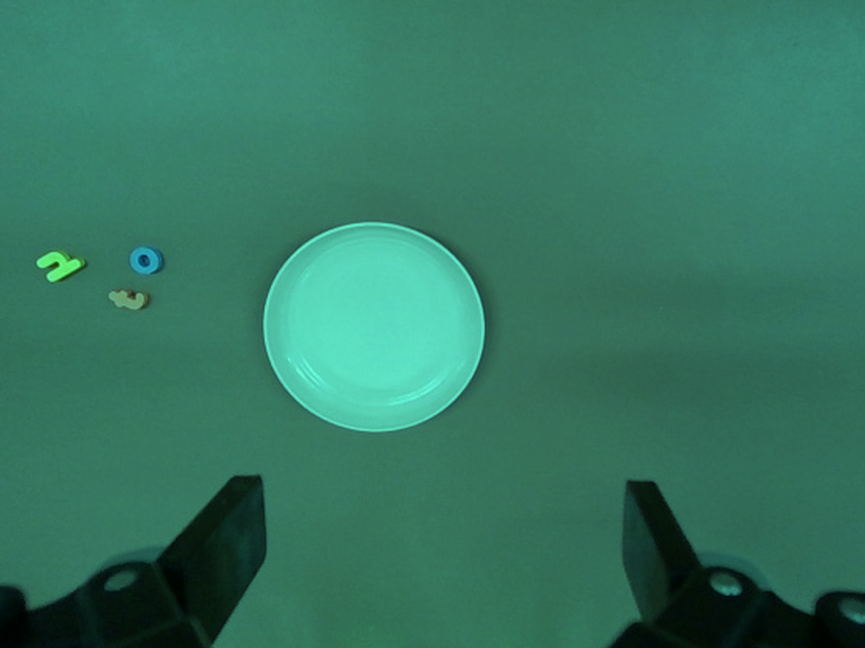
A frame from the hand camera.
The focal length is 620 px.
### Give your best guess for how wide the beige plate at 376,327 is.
~0.200 m.

